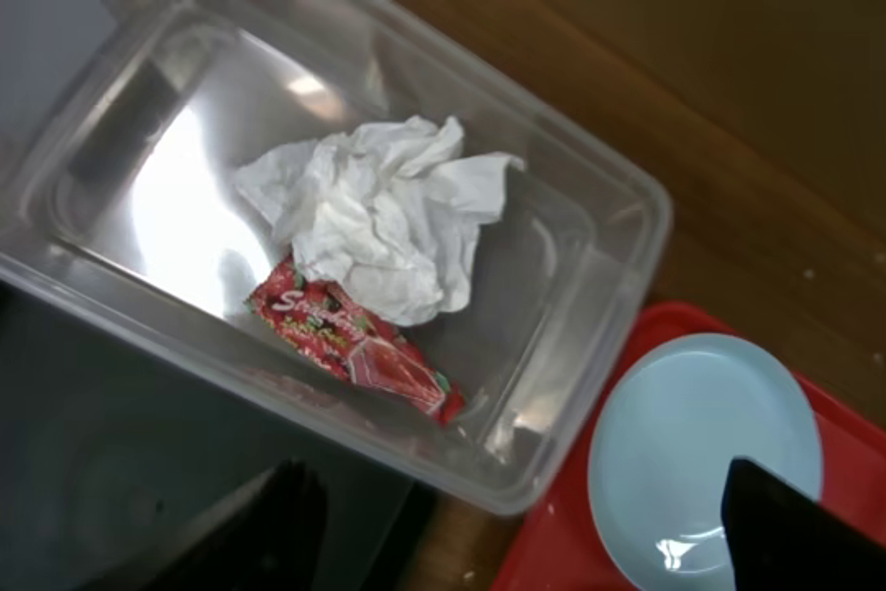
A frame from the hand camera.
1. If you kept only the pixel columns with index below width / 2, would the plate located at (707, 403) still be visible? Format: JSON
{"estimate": "no"}
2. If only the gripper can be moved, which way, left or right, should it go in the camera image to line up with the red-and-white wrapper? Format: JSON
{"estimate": "left"}
